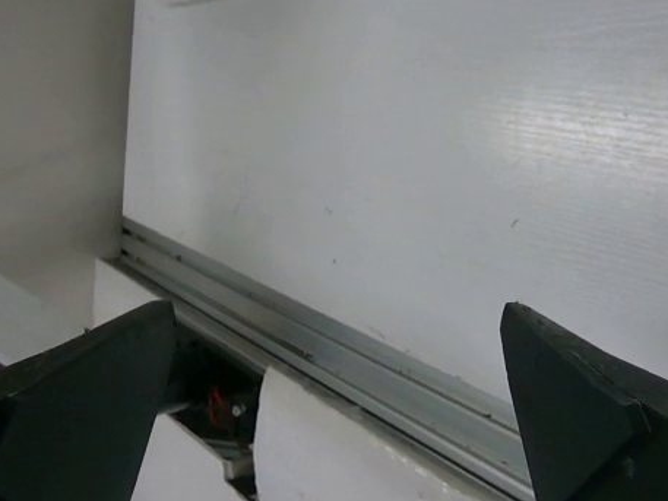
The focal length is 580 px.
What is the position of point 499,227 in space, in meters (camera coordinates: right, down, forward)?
(0.099, -0.014, 0.339)

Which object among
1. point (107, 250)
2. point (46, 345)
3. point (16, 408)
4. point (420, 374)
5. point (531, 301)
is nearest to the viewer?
point (16, 408)

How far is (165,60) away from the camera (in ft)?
2.105

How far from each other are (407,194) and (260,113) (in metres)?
0.186

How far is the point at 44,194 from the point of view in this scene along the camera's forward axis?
28.89 inches

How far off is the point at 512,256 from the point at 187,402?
380 mm

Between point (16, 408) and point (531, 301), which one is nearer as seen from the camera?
point (16, 408)

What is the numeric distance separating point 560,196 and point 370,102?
0.530 ft

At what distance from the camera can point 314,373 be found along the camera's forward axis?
488 millimetres

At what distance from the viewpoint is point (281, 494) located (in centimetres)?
51.3

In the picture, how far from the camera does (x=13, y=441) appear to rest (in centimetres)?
8.3

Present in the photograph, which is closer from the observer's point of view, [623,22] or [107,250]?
[623,22]

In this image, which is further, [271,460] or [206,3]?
[206,3]

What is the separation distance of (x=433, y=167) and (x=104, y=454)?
29.9 centimetres

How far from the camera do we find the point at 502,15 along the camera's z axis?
330 mm

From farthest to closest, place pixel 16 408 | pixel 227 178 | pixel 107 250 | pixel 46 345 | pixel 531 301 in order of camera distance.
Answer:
pixel 107 250 → pixel 227 178 → pixel 46 345 → pixel 531 301 → pixel 16 408

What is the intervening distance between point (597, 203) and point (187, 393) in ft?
1.405

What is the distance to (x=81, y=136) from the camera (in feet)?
2.442

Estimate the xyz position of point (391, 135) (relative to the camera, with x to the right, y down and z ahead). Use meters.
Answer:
(0.040, -0.081, 0.400)

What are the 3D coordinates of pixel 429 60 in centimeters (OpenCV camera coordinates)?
(6.3, -12.5, 37.2)

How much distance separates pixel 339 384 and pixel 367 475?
7.3cm

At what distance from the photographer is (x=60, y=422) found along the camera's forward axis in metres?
0.096

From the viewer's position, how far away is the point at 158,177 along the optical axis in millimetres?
669
